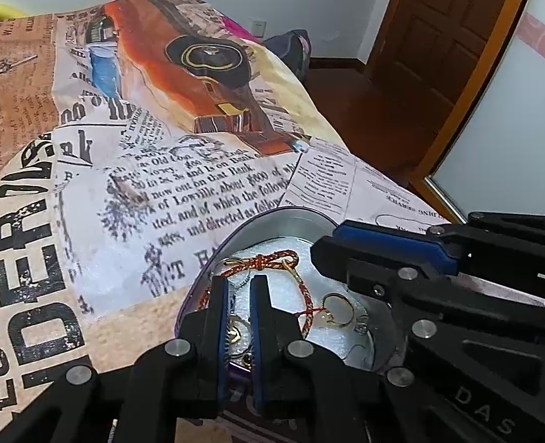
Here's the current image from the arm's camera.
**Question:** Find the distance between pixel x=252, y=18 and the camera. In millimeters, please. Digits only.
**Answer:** 1351

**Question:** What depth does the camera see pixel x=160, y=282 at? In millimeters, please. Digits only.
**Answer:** 163

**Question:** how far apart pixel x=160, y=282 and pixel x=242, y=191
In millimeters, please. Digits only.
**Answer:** 82

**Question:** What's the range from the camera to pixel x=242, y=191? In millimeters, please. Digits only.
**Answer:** 212

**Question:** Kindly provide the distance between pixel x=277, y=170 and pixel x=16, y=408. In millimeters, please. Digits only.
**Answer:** 225

